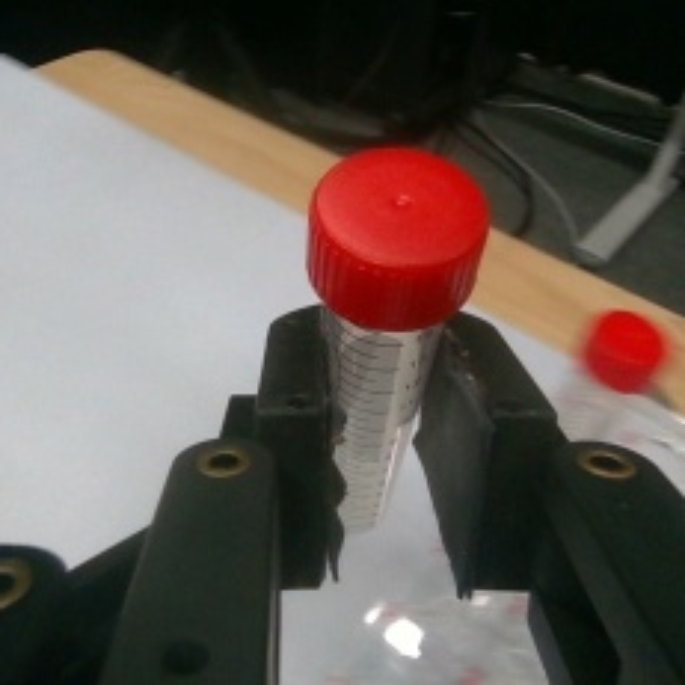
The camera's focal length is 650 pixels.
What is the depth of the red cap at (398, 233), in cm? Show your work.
Actual span ≈ 2.0 cm
Endpoints: (398, 149), (398, 330)
Span in pixels = 330 − 149 = 181 px
Depth = focal length × actual span / span in pixels = 650 × 2.0 / 181 = 7.2 cm
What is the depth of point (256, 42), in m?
1.563
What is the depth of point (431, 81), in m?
1.630
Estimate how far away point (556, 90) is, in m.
1.955
